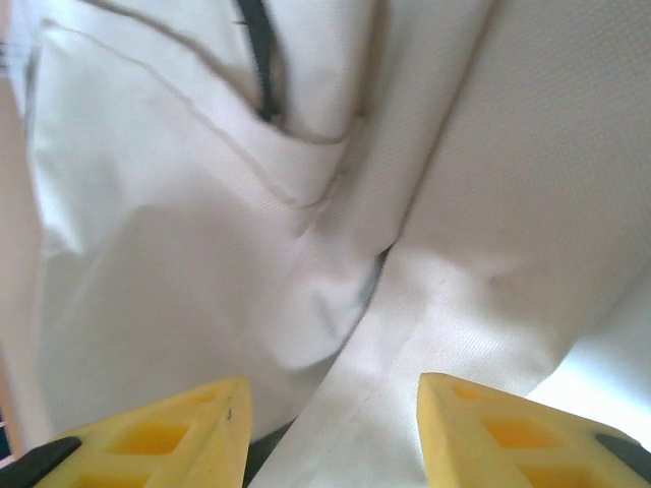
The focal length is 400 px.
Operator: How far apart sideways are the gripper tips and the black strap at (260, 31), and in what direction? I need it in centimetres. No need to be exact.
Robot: It's 2 cm left.
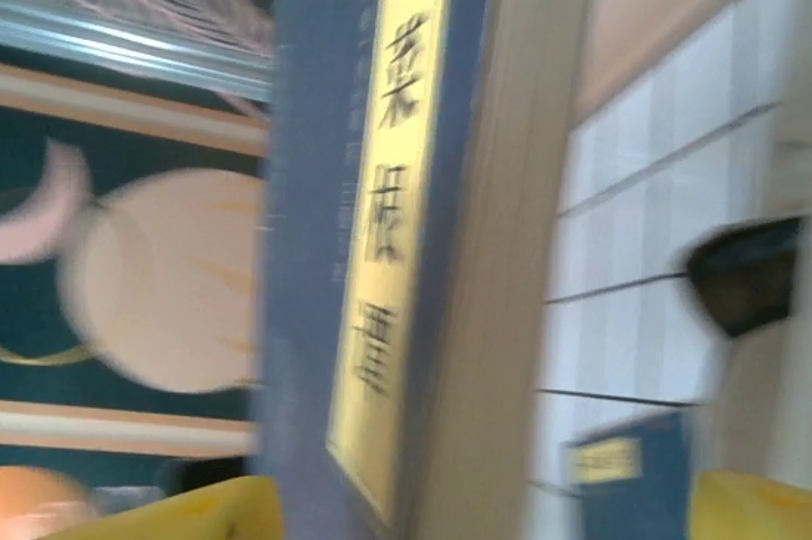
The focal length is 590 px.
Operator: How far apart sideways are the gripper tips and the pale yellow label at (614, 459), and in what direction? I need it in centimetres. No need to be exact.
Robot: It's 11 cm right.
